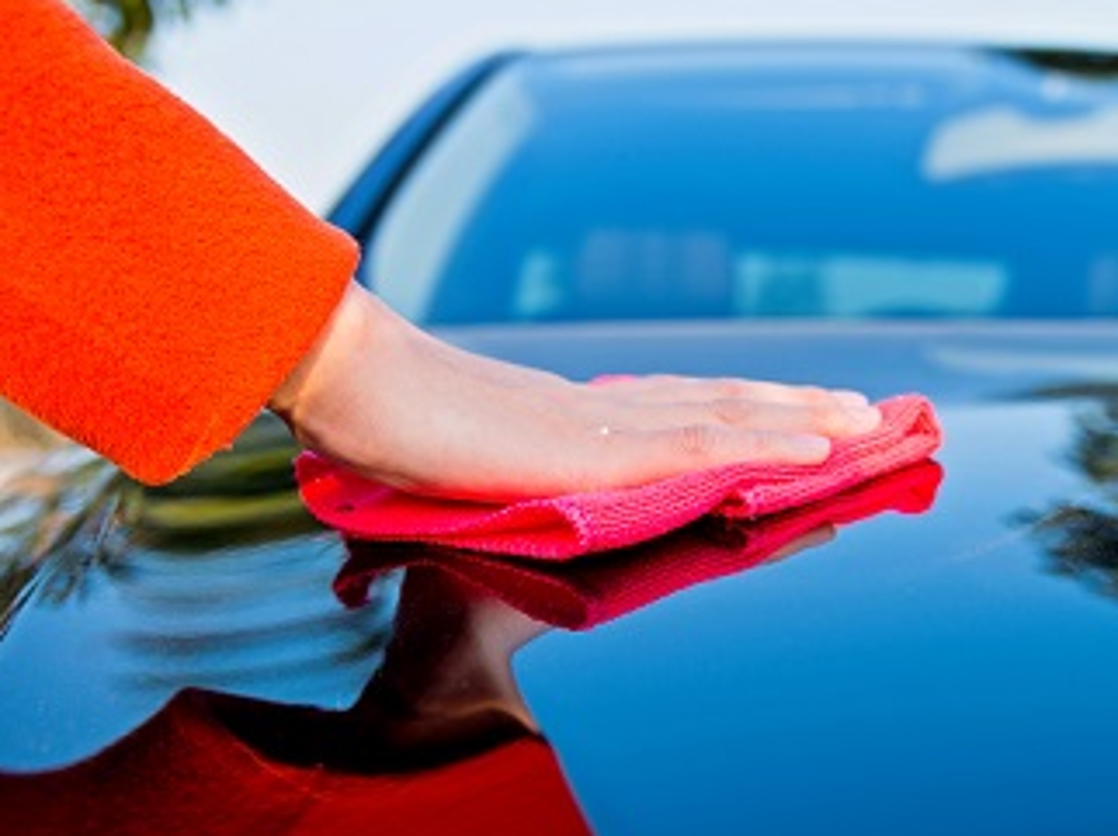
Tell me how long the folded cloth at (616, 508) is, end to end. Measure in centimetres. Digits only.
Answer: 18.5
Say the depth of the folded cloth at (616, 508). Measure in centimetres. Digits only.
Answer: 118.2
